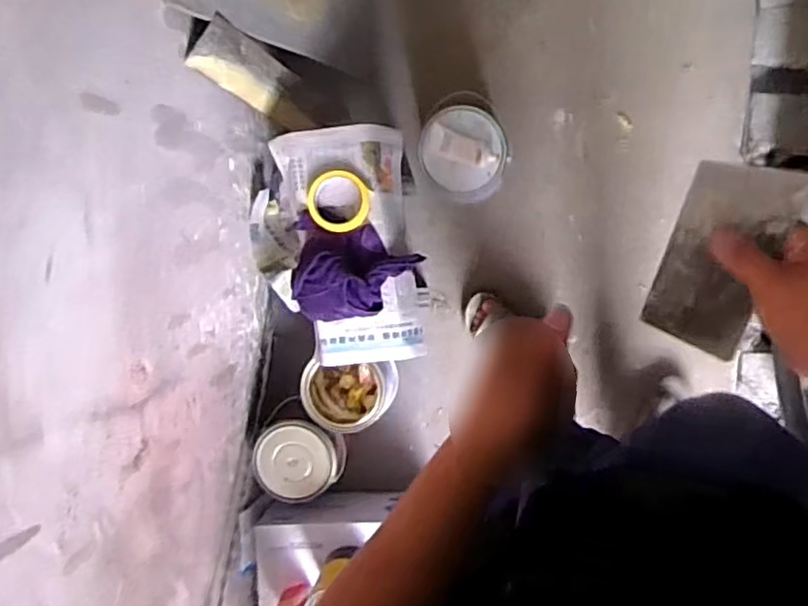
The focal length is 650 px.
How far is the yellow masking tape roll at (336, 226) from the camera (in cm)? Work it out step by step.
Edge pixels: (305, 201), (371, 201)
True span ≈ 10.6 cm
Span in pixels = 371 − 305 = 66 px
Depth = focal length × true span ÷ span in pixels = 650 × 10.6 ÷ 66 = 104.4 cm
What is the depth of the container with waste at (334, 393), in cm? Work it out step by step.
Edge pixels: (299, 391), (397, 391)
True span ≈ 18.9 cm
Span in pixels = 397 − 299 = 98 px
Depth = focal length × true span ÷ span in pixels = 650 × 18.9 ÷ 98 = 125.4 cm
